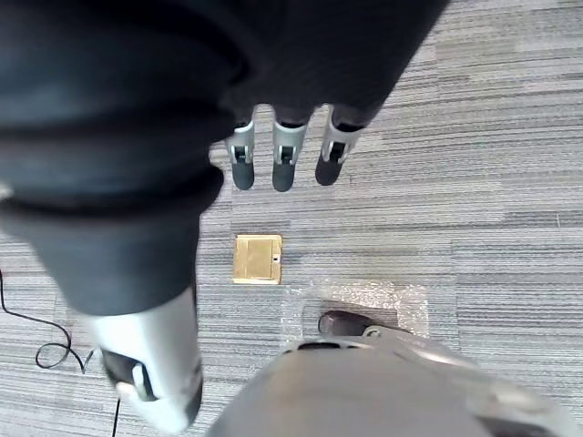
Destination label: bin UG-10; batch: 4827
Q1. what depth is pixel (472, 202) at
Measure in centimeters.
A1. 57.3 centimeters

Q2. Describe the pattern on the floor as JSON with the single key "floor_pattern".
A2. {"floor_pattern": "thin streaky grey lines"}

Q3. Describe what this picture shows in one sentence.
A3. A robotic hand with dark and silvery fingers is held above a streaky grey floor with a square gold-coloured plate set on it and a thin black cable off to one side.

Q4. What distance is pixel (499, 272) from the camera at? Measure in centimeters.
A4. 54.9 centimeters

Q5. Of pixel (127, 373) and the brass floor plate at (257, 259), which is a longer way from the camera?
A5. the brass floor plate at (257, 259)

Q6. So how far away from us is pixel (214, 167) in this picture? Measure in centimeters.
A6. 6.2 centimeters

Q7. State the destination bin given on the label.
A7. UG-10

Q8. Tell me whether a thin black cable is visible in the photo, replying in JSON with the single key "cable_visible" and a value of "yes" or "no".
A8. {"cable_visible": "yes"}

